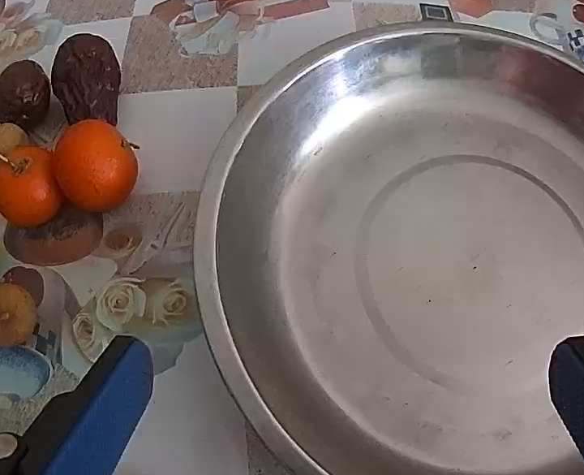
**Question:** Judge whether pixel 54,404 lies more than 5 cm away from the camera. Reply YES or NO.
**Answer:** YES

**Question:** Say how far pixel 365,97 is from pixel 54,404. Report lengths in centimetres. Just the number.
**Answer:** 19.1

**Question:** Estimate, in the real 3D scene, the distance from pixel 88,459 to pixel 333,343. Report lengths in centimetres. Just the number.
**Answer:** 12.0

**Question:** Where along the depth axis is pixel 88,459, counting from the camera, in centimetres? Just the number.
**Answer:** 8.0

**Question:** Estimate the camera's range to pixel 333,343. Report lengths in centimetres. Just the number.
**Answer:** 18.7

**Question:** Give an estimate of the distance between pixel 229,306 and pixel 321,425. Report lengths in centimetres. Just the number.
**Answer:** 5.2

